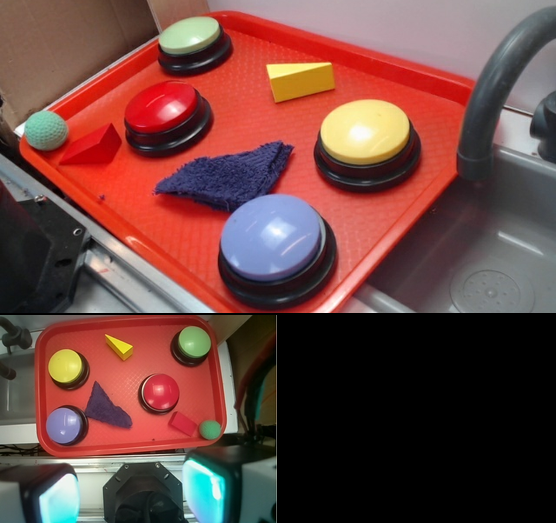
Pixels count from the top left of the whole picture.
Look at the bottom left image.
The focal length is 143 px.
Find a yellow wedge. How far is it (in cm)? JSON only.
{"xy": [119, 346], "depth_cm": 28.9}
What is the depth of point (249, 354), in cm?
27.0
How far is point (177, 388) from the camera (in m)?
0.295
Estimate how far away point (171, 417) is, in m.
0.311
